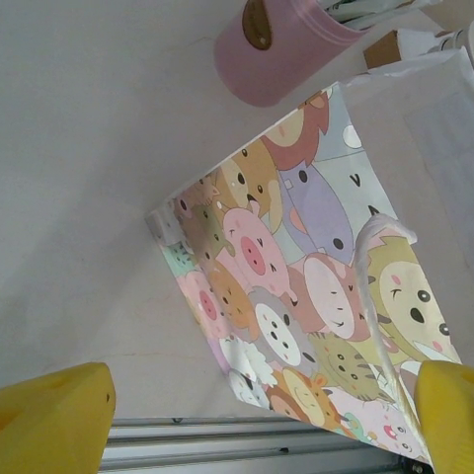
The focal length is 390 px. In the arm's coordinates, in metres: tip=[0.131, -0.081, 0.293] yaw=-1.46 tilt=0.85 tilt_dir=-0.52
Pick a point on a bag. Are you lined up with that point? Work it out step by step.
Bag: at (263, 387)
Going straight down, the gripper lands at: (78, 338)
Offset right in the image ~ 0.141 m
Offset up in the image ~ -0.044 m
Image right, in the arm's axes = (cos(yaw), sin(yaw)) = (cos(-1.46), sin(-1.46)) = (0.111, -0.994)
Image up, in the arm's axes = (-sin(yaw), cos(yaw)) = (0.994, 0.111)
Move = offset right * image right + offset up * image up = 0.141 * (0.111, -0.994) + (-0.044) * (0.994, 0.111) = (-0.028, -0.145) m
New position = tip + move = (0.131, -0.081) + (-0.028, -0.145) = (0.103, -0.226) m
Length of the move = sqrt((-0.028)**2 + (-0.145)**2) = 0.148 m
Lined up (within 0.02 m)? 0.148 >= 0.02, so no
